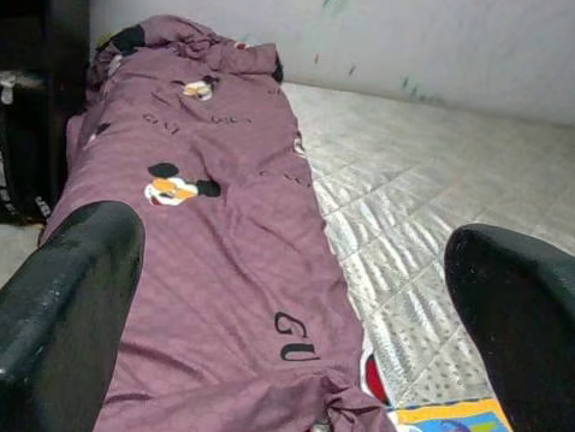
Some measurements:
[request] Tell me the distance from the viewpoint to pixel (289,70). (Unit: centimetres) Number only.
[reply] 146.1
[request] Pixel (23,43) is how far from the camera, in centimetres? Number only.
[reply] 98.4
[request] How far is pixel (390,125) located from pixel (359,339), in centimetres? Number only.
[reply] 87.2
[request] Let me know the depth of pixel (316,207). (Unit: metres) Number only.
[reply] 0.831
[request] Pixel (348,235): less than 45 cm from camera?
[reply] No
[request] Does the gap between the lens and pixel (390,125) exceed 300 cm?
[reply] No
